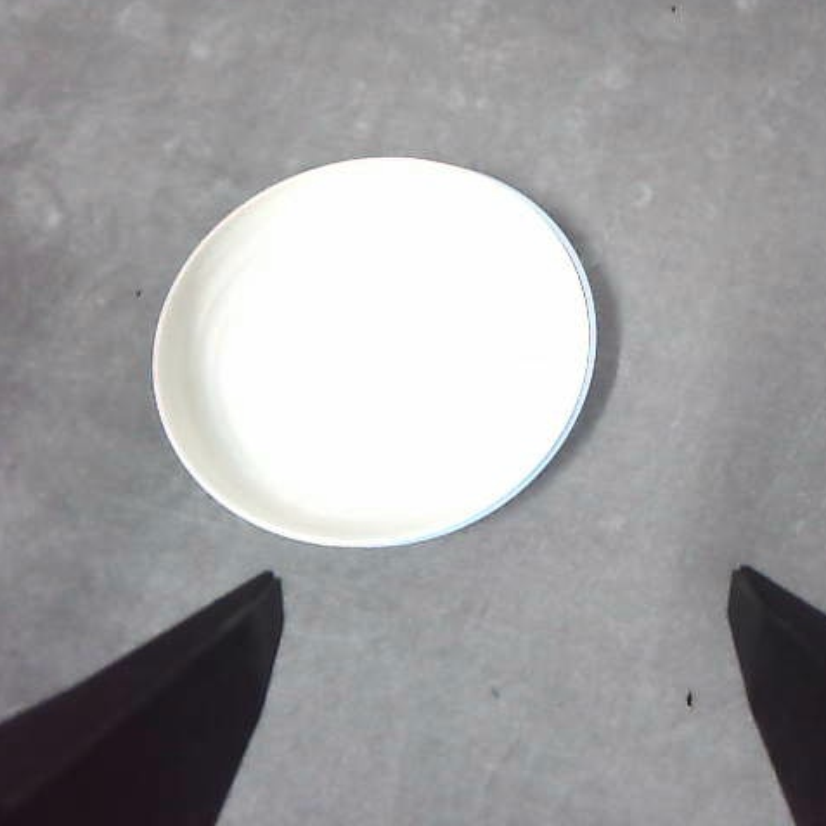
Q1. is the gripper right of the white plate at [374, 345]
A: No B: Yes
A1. B

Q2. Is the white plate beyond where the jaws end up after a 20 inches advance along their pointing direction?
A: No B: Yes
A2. A

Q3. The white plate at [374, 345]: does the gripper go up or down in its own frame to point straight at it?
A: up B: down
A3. B

